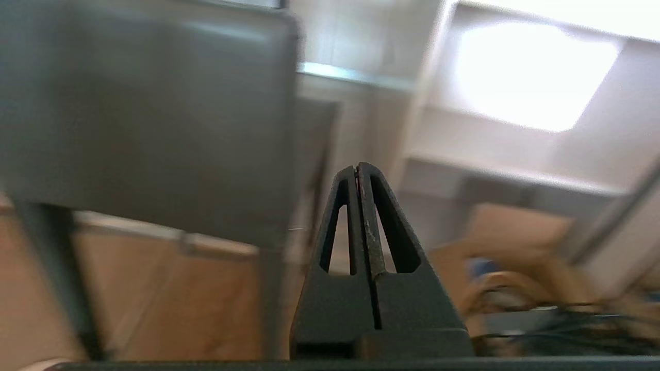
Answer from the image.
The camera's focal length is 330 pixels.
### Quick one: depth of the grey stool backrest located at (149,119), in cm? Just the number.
31.5

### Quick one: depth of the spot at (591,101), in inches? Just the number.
37.8

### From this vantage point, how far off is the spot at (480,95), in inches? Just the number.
40.1

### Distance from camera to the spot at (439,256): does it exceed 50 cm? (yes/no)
Yes.

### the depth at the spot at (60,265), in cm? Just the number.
48.5

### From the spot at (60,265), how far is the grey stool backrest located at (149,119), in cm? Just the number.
33.7

